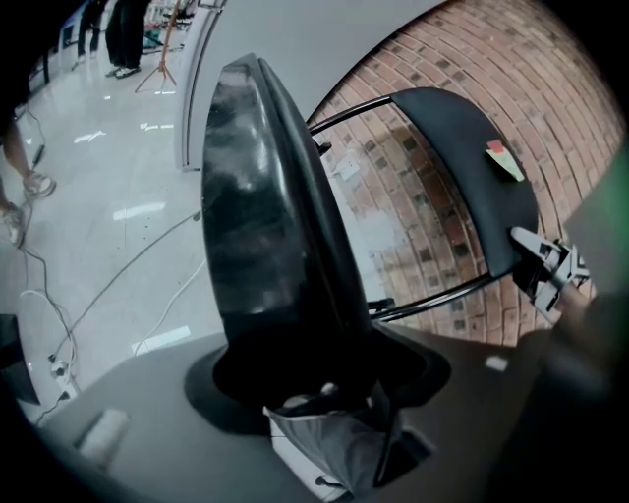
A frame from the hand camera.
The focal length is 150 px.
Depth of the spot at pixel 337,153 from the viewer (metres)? Looks like 0.574 m.
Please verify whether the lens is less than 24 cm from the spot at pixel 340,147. no
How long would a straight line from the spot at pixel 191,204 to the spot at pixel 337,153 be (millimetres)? Roughly 679 mm.
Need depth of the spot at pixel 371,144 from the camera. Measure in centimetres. I'd say 46.6 cm.
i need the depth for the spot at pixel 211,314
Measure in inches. It's roughly 18.0 in from the lens.
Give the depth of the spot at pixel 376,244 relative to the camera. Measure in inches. It's roughly 21.4 in from the lens.
